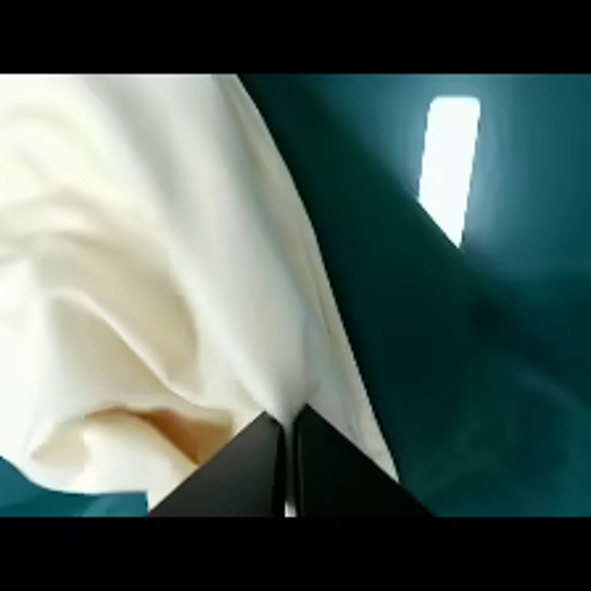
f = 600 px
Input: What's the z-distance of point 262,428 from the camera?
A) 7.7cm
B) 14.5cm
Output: B)
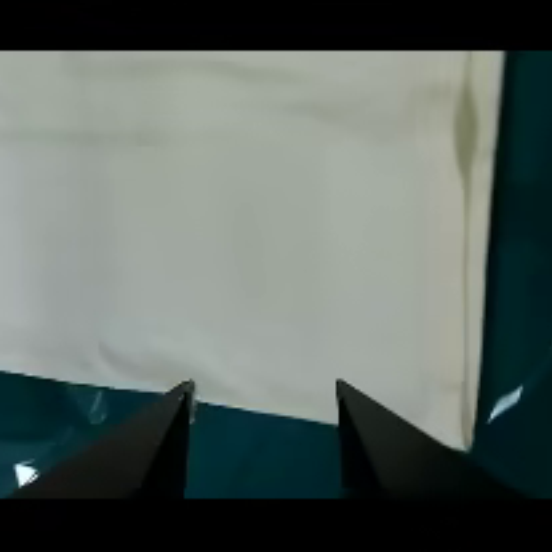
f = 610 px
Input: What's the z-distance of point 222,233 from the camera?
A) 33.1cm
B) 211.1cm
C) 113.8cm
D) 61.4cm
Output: A)
